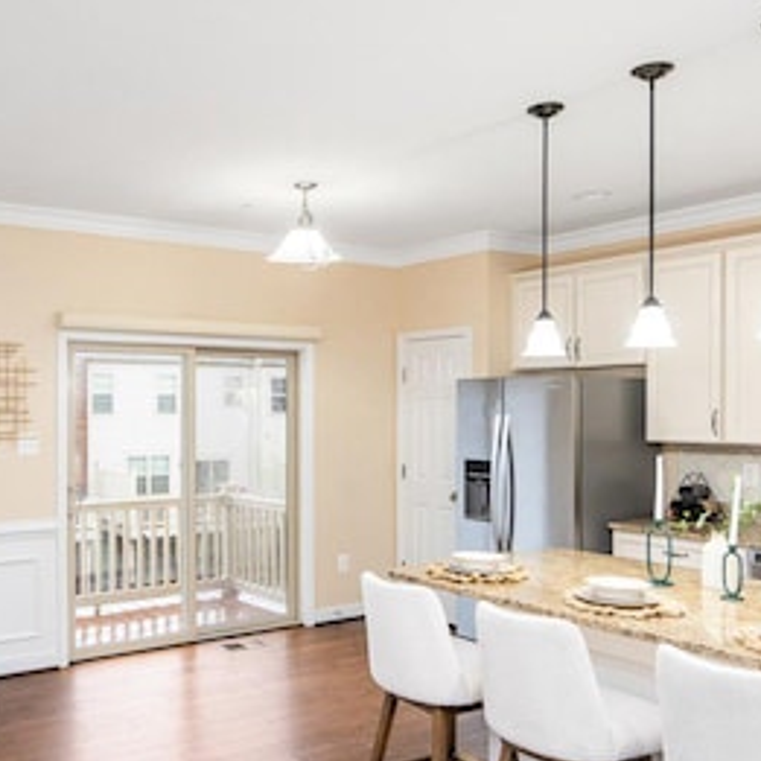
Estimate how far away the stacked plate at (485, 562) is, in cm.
335.9
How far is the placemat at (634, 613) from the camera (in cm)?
270.3
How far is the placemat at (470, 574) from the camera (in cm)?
323.2
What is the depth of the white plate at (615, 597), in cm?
273.0
